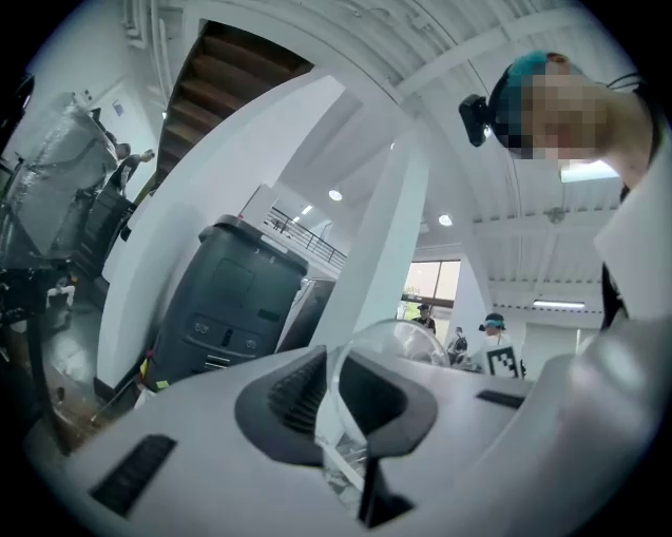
Please compare the spot at pixel column 375, row 313 and the spot at pixel column 253, row 223 and say which is nearer to the camera.
=> the spot at pixel column 375, row 313
Please compare the spot at pixel column 468, row 236 and the spot at pixel column 234, row 147 and say which is nearer to the camera.
=> the spot at pixel column 234, row 147
The spot at pixel column 262, row 245 — depth? Round it.
=> 64 cm
Can you tell how far the spot at pixel column 265, row 277 is from the camera? Round it.
=> 68 cm
The spot at pixel column 399, row 275 from the spot at pixel column 253, row 223, distance? Round it.
=> 168 cm
